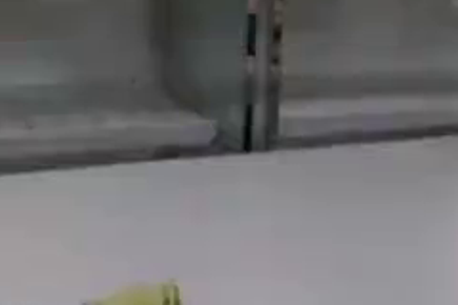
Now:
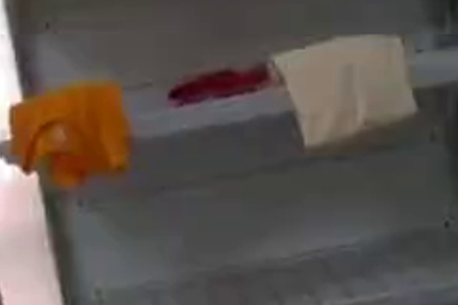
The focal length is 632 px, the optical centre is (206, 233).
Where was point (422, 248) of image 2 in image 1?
[96, 100]
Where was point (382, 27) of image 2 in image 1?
out of view
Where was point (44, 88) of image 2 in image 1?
out of view
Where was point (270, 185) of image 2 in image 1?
out of view
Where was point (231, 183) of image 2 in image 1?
out of view
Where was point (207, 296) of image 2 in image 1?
out of view
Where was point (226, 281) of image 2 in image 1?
out of view
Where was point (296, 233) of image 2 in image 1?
out of view
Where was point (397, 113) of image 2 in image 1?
out of view
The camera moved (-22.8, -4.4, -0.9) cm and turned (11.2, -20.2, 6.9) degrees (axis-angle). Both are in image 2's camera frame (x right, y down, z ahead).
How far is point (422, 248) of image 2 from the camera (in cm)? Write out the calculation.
Match in image 1: (96, 100)
Lens distortion: small
Without the rotation = (96, 100) rotated by (-11.2, 20.2, -6.9) degrees = (314, 227)
Parallax in x = 314 − 422 = -108 px
Pixels from centre = 314 − 206 = 108 px
Depth = (focal length × move right − pixels from centre × move ahead) ÷ parallax = (632 × (-22.8) − 108 × (-0.9)) ÷ (-108) = (-14409.6 − (-97.2)) ÷ (-108) = -14312.4 ÷ (-108) = 132.5 cm
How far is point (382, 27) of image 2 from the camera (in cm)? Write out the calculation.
Match in image 1: out of view, so can't triangulate
Depth ≈ 139.5 cm
